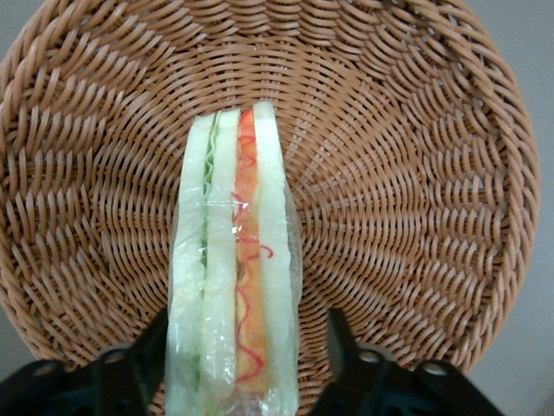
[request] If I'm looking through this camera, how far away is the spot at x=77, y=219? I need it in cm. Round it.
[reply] Estimated at 21 centimetres.
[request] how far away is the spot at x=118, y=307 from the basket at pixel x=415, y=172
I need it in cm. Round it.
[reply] My estimate is 22 centimetres.
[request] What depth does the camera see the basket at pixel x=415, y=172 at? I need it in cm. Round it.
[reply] Looks like 21 centimetres.
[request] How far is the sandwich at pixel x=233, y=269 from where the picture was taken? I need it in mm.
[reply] Looks like 135 millimetres.
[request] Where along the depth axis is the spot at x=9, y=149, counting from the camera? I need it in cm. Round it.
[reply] Somewhere near 17 centimetres.
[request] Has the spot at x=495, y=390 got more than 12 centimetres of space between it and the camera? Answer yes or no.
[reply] Yes
